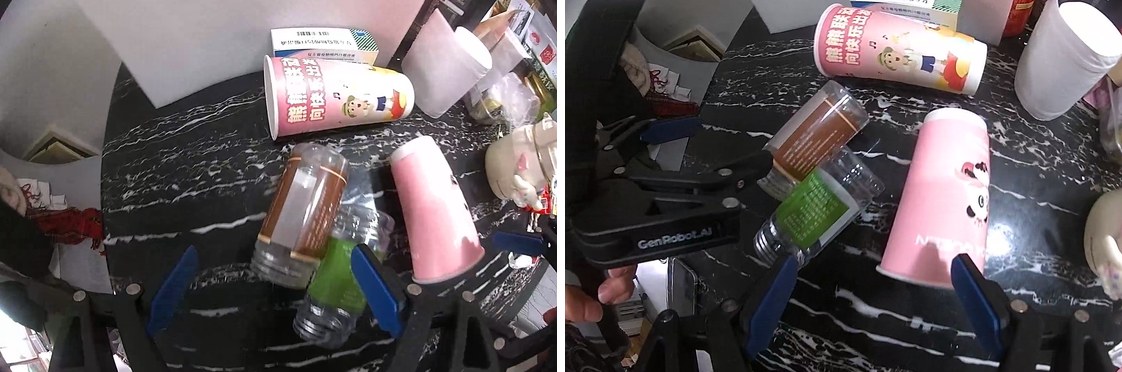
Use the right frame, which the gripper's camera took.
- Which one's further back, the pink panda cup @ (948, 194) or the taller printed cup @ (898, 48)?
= taller printed cup
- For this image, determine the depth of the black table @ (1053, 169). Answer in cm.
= 21.1
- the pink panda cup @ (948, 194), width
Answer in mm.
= 68
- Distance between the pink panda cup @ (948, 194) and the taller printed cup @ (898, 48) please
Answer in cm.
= 13.8
